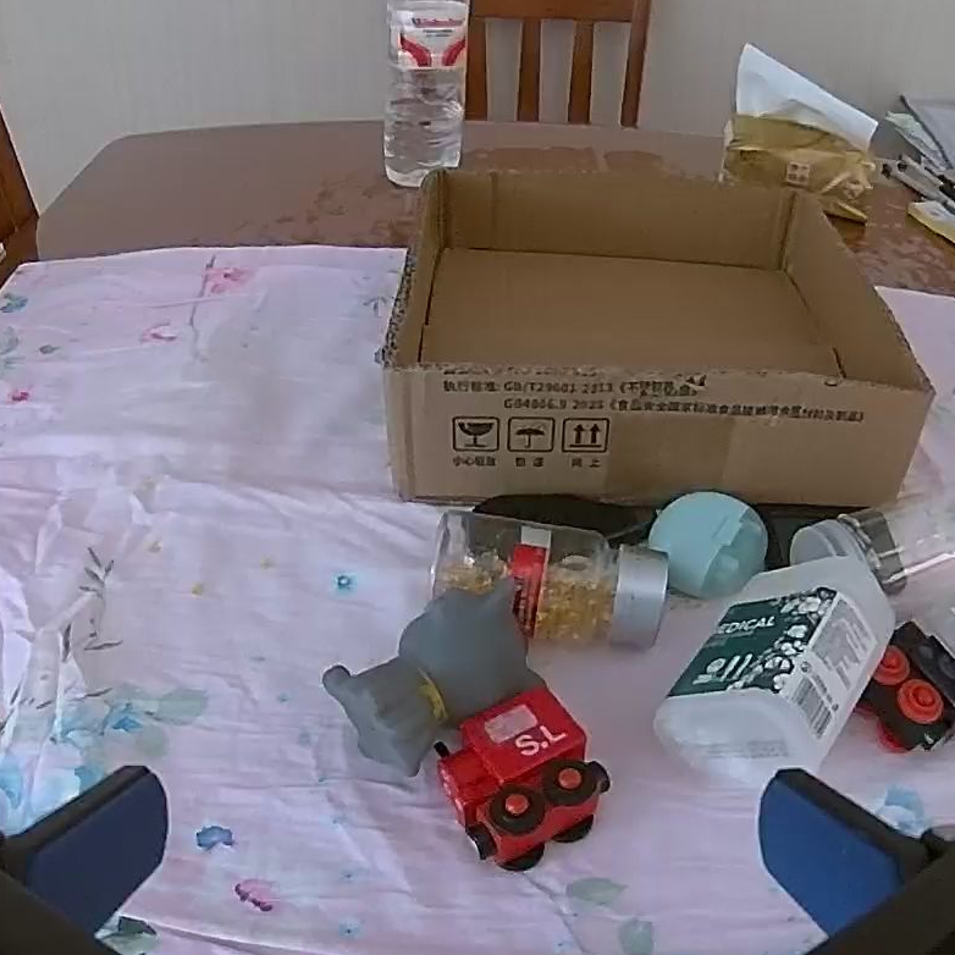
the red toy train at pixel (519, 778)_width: 1.9 in.
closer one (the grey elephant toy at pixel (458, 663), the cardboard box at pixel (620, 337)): The grey elephant toy.
